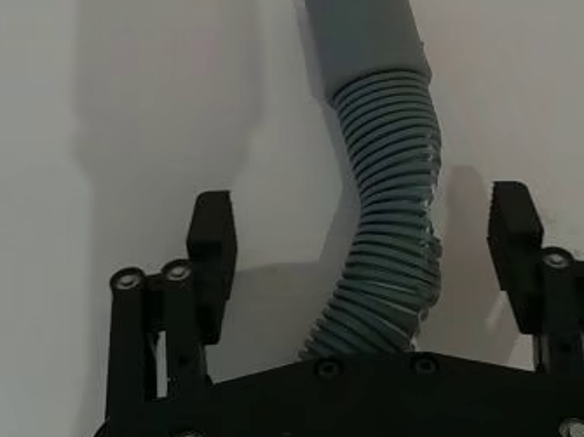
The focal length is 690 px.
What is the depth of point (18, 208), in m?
0.18
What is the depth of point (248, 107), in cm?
20.1
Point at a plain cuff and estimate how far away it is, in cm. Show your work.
Position in the image: (359, 11)
Endpoints: (310, 26), (410, 3)
Apparent size = √((410 - 310)² + (26 - 3)²) = 103 px
Real size ≈ 2.8 cm
Depth = focal length · real size / apparent size = 690 · 2.8 / 103 = 18.8 cm
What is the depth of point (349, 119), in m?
0.18
